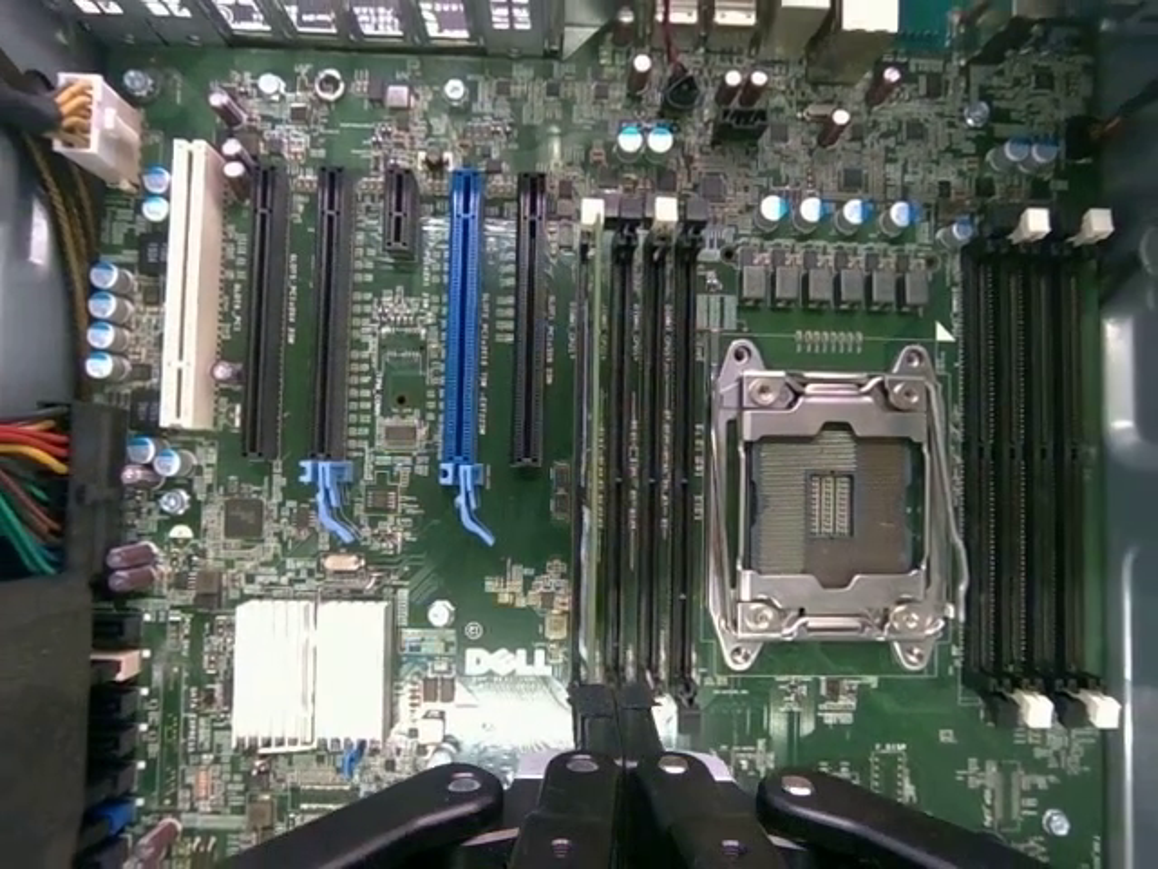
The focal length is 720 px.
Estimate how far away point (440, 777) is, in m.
0.09
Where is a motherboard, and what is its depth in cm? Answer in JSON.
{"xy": [552, 453], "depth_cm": 22.4}
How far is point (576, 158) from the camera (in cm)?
22.8
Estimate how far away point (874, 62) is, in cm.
22.0
